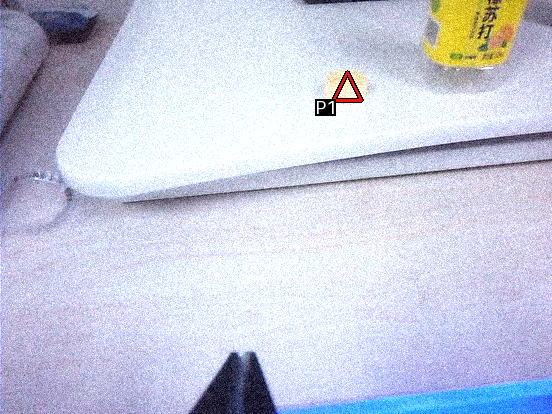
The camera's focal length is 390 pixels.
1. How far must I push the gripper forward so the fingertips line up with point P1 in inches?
Roughly 9.6 in.
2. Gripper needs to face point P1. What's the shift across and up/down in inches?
Approximately 2.2 in right and 0.6 in up.
